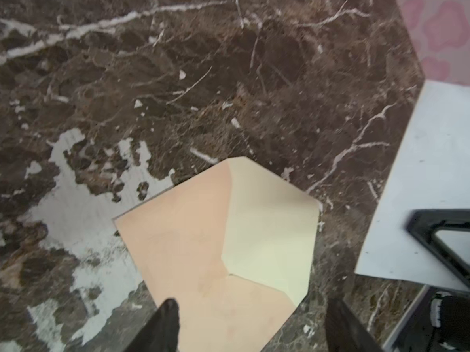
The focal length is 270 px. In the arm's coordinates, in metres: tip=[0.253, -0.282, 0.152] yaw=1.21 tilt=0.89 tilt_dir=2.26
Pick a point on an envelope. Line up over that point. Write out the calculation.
Envelope: at (220, 240)
Spot straight below the gripper: (154, 274)
Gap right in the image ≈ 0.056 m
Gap up in the image ≈ 0.024 m
Image right, in the arm's axes = (cos(yaw), sin(yaw)) = (cos(1.21), sin(1.21)) = (0.353, 0.936)
Image up, in the arm's axes = (-sin(yaw), cos(yaw)) = (-0.936, 0.353)
Move = gap right * image right + gap up * image up = 0.056 * (0.353, 0.936) + 0.024 * (-0.936, 0.353) = (-0.003, 0.061) m
New position = tip + move = (0.253, -0.282) + (-0.003, 0.061) = (0.250, -0.221) m
Length of the move = sqrt((-0.003)^2 + 0.061^2) = 0.061 m
Lined up before the move (within 0.02 m)? 0.061 >= 0.02, so no
